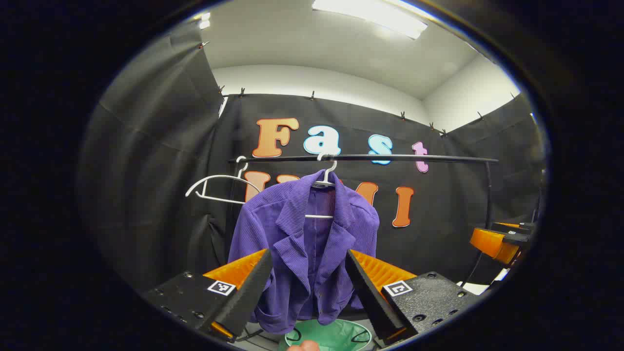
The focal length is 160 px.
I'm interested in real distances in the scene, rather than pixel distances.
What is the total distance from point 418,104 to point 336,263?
318.8cm

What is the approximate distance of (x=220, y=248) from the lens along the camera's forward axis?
2.519ft

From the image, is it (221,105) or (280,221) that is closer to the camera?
(280,221)

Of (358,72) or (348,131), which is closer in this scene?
(348,131)

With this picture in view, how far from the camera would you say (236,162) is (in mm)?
554

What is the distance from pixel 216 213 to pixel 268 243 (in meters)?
0.716

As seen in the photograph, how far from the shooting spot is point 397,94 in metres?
2.062

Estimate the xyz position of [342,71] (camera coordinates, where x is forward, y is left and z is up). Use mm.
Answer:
(1984, -525, 1995)

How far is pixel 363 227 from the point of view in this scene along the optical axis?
380 mm

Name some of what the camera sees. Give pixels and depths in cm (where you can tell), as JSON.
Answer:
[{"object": "purple jacket", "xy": [304, 243]}, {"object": "spare hanger", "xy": [214, 187]}, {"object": "white hanger", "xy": [325, 181]}, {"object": "green laundry hamper", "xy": [327, 335]}, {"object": "black rail", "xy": [370, 158], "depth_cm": 38.0}]

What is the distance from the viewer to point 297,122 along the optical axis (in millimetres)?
1008

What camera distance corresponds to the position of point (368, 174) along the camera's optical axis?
912 millimetres

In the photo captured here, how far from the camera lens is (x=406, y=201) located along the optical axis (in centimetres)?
89.1

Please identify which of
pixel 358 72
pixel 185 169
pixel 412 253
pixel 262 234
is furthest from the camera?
pixel 358 72

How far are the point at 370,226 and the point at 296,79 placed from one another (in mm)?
2389

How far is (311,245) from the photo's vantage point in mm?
393

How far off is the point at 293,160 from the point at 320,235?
0.262m

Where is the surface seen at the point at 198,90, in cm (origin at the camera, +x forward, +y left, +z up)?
(60.6, 67.7, 58.9)
